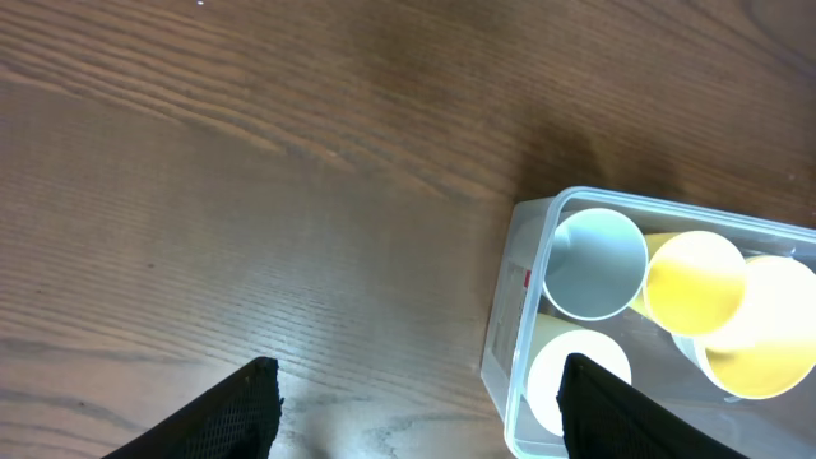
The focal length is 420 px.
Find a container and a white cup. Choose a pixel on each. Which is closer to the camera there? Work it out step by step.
Container: at (763, 427), depth ≈ 41.6 cm
White cup: at (599, 255), depth ≈ 32.2 cm
Depths: 32.2 < 41.6
Closer: white cup
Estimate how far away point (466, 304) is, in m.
0.361
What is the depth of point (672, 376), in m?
0.396
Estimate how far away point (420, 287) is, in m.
0.355
